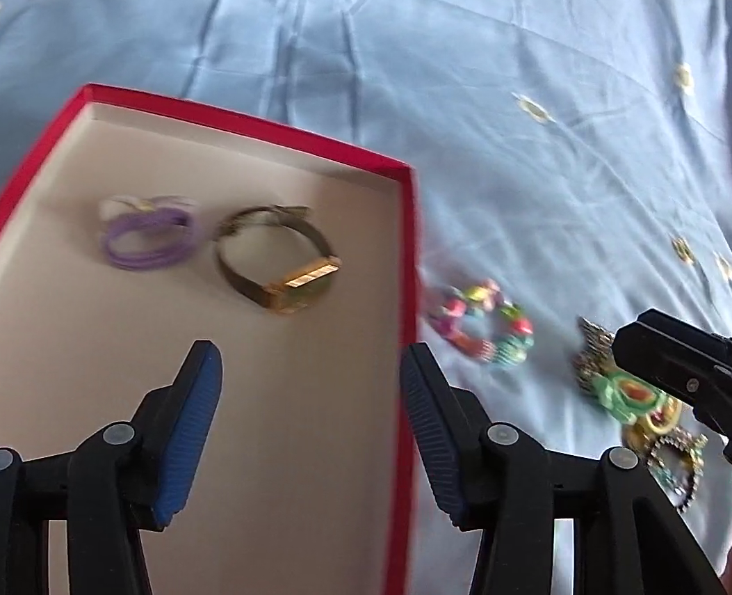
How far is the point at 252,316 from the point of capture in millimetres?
201

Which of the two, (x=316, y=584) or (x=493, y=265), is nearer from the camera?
(x=316, y=584)

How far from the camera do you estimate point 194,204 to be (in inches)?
8.46

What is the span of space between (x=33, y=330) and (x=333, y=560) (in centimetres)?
16.9

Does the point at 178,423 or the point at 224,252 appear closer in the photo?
the point at 178,423

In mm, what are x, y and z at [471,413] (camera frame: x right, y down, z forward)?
(24, 26, 91)

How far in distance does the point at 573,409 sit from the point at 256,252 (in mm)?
211

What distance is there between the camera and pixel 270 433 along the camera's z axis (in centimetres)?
17.8

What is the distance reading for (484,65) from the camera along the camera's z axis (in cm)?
39.1

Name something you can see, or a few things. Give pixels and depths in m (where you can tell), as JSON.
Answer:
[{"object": "red box", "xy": [404, 274], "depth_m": 0.226}, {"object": "gold watch", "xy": [286, 267]}, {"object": "colourful bead bracelet", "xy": [480, 330]}]

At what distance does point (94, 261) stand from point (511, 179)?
295mm

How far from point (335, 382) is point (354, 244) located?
0.266 feet

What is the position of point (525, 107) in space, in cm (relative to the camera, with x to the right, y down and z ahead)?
(16.8, -18.5, 38.4)

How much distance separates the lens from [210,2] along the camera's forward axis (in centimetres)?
30.3

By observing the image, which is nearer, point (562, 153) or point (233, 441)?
point (233, 441)

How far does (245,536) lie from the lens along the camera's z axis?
154 millimetres

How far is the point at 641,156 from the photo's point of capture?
1.427ft

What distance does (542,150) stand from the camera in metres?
0.35
